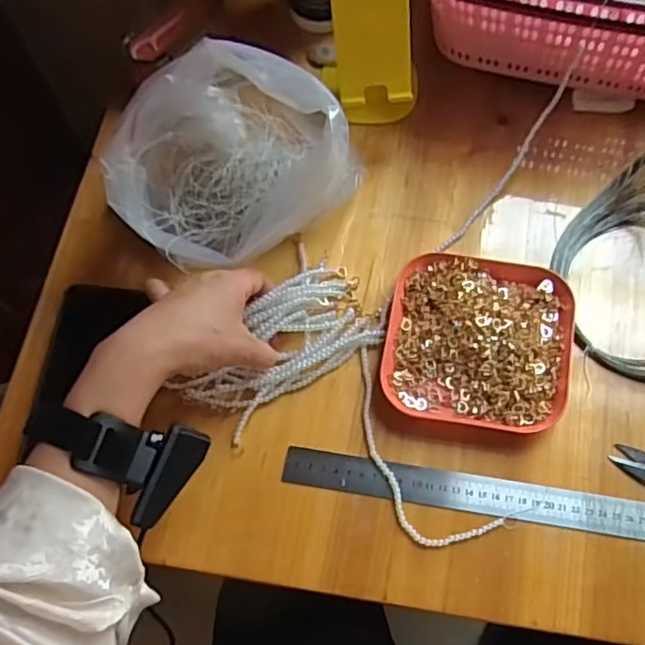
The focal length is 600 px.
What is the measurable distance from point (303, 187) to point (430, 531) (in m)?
0.264

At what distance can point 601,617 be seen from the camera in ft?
1.211

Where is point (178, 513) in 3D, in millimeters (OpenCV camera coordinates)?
(-106, 146, 443)

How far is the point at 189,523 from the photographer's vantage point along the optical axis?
43.7cm

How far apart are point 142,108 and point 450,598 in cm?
40.2

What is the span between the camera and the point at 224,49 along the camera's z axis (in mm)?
479

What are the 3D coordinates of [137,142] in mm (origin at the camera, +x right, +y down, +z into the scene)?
(-126, -115, 491)

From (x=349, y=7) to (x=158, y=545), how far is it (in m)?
0.429

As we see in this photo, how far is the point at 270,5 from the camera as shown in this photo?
0.684 metres

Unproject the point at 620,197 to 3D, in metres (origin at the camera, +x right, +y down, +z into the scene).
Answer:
(0.254, -0.098, 0.528)

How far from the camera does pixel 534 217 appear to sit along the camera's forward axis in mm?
545

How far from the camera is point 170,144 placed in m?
0.541

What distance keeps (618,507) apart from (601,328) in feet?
0.484

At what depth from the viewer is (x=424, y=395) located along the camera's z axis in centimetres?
46.4

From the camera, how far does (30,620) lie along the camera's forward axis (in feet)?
1.030

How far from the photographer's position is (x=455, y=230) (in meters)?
0.543

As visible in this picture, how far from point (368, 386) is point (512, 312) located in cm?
12.7
